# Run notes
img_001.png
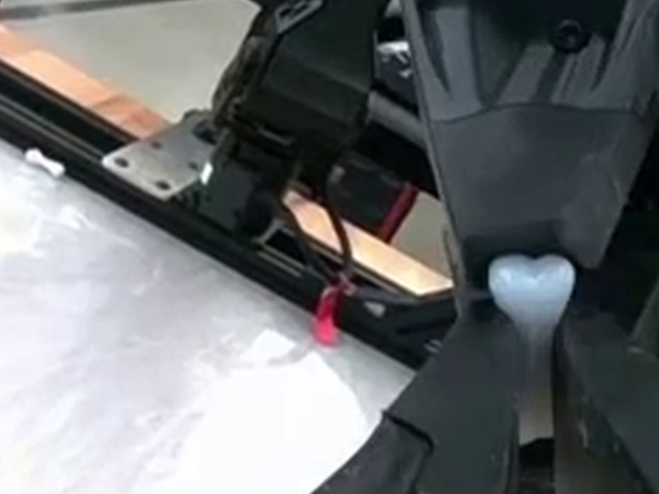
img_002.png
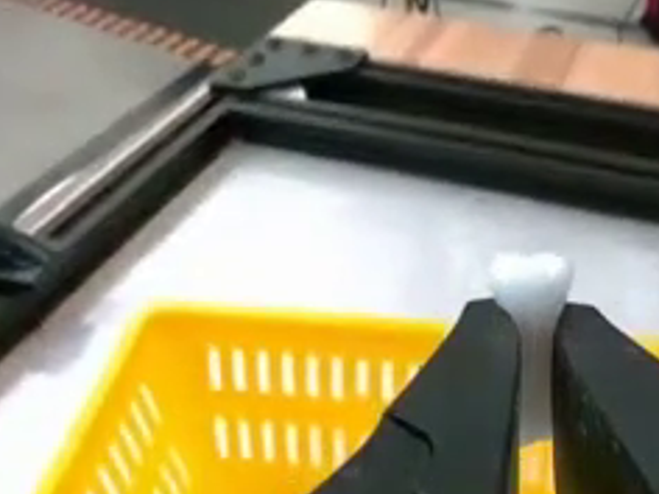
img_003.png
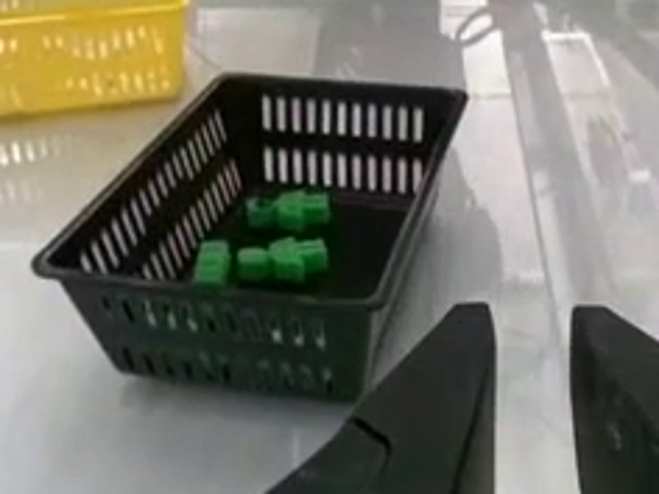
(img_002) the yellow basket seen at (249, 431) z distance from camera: 27 centimetres
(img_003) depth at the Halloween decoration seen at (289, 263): 36 centimetres
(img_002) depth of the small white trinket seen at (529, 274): 10 centimetres
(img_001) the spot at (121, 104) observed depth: 75 centimetres
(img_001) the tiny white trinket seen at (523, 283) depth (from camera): 10 centimetres
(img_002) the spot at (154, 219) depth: 40 centimetres
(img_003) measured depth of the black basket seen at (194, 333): 29 centimetres
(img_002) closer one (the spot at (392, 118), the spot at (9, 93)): the spot at (392, 118)
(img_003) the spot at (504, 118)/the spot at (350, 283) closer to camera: the spot at (350, 283)
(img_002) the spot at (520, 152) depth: 40 centimetres
